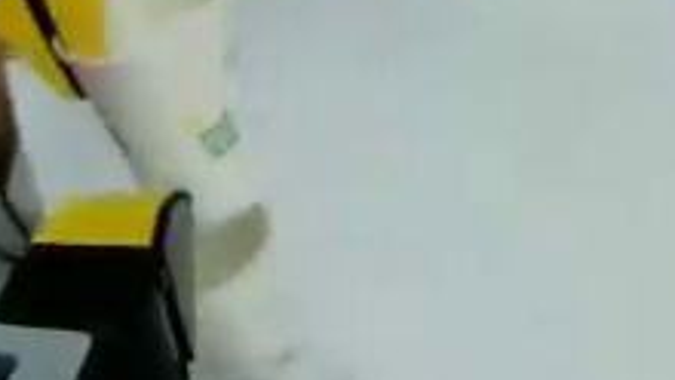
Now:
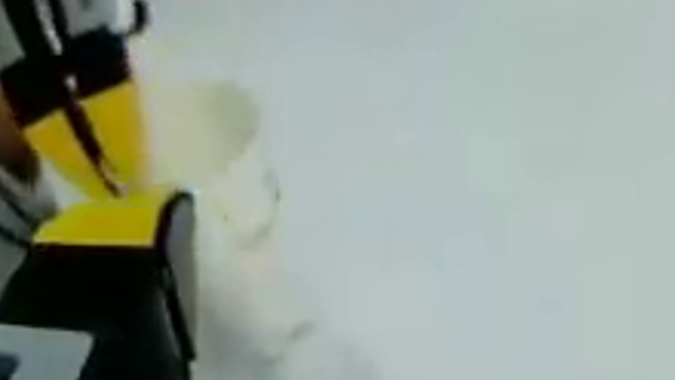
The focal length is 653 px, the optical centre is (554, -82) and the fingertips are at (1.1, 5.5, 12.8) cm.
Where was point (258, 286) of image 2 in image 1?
[248, 313]
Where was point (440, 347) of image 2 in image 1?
[431, 371]
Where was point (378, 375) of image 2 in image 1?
out of view
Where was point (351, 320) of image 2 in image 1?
[345, 337]
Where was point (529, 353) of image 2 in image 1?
[520, 376]
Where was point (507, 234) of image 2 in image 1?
[500, 257]
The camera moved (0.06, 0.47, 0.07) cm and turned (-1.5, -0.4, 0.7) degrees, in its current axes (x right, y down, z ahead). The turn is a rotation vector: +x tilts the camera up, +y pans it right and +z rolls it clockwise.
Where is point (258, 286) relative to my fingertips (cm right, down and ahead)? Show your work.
In image 1: (248, 313)
Lens distortion: too large to triangulate
Depth by eye ≈ 21.8 cm
Right of the camera ≈ -12.3 cm
Down from the camera ≈ 15.3 cm
Offset = (right, down, depth) − fingertips = (-12.3, 15.3, 21.8) − (1.1, 5.5, 12.8) = (-13.4, 9.8, 9.0) cm
Between the fingers? no
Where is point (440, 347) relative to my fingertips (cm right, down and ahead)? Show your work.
In image 1: (431, 371)
Lens distortion: too large to triangulate
Depth by eye ≈ 26.7 cm
Right of the camera ≈ -5.7 cm
Down from the camera ≈ 21.2 cm
Offset = (right, down, depth) − fingertips = (-5.7, 21.2, 26.7) − (1.1, 5.5, 12.8) = (-6.8, 15.7, 13.9) cm
Between the fingers? no
